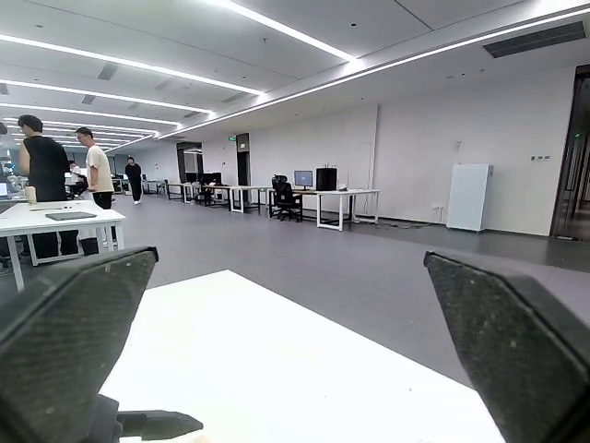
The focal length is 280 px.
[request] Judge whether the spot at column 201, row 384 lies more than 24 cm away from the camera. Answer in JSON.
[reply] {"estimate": true}
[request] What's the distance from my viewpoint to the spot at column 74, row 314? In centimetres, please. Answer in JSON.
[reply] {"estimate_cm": 6.0}
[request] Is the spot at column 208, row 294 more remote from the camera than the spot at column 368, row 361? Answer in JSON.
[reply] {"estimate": true}
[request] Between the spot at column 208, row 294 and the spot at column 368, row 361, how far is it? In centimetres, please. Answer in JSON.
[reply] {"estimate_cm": 40.9}
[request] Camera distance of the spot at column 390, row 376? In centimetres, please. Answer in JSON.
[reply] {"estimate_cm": 40.4}
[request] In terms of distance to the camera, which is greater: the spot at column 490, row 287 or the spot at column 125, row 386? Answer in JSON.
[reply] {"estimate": "spot at column 125, row 386"}
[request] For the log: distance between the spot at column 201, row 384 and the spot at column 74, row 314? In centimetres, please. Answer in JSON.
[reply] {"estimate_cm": 38.8}
